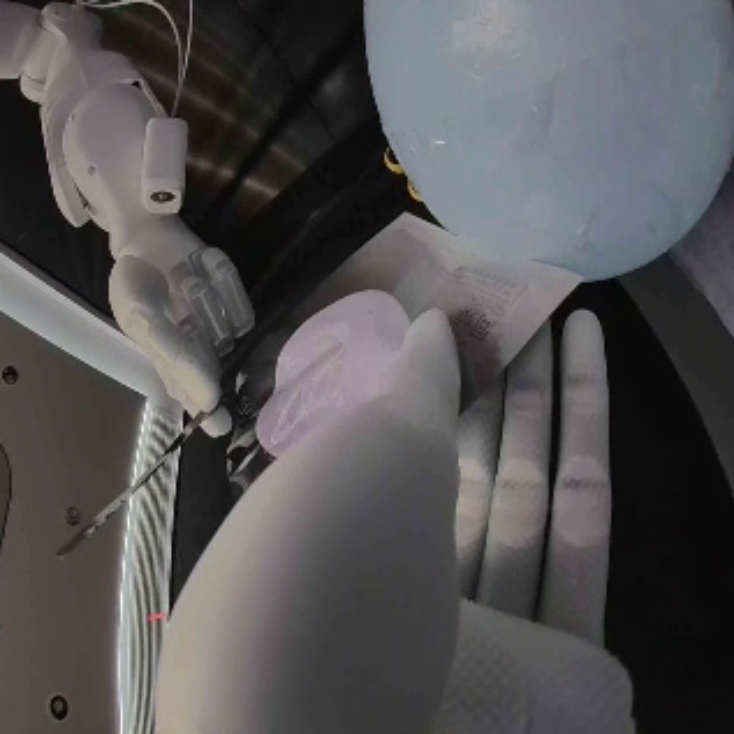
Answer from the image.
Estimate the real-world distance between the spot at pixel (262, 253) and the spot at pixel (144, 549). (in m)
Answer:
1.18 m
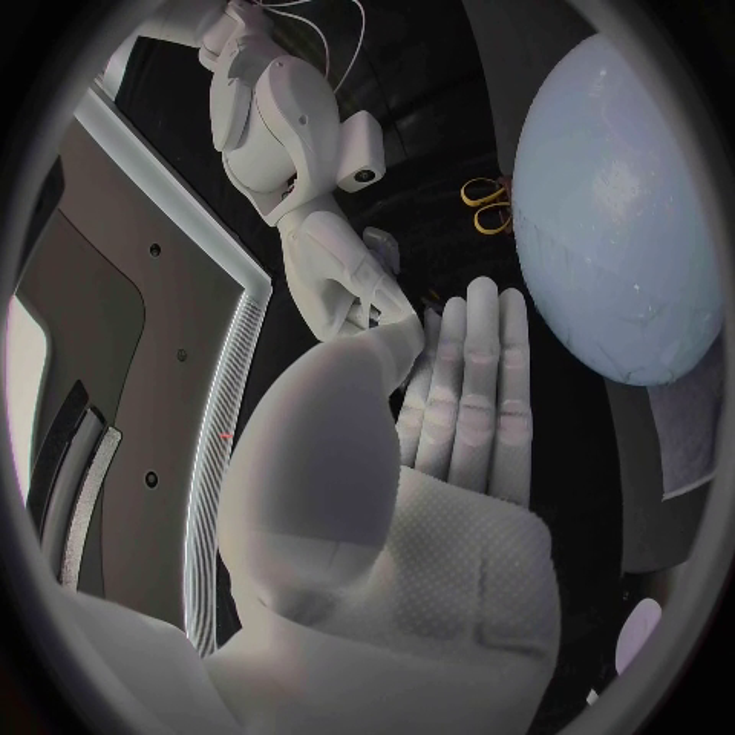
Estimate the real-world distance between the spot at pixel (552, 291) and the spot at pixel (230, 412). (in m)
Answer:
1.55 m
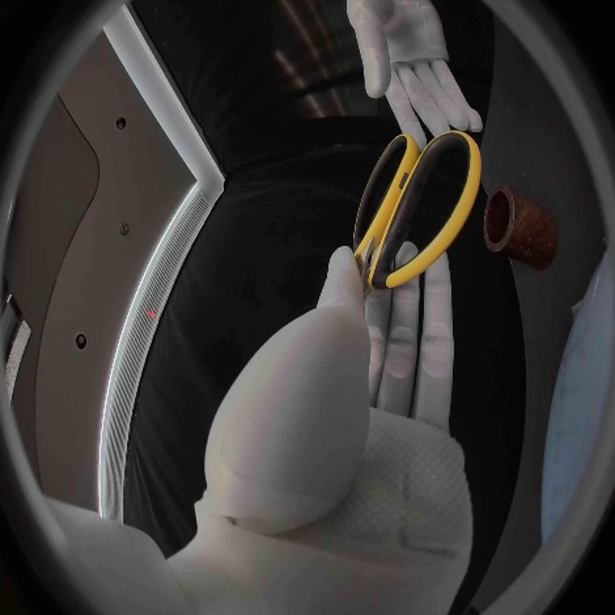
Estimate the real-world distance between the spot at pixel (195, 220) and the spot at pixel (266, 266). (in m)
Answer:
0.84 m
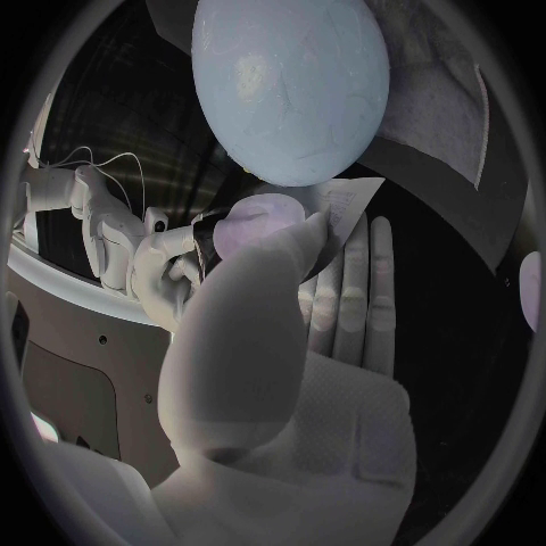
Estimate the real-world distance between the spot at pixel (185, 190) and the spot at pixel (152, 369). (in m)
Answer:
1.23 m
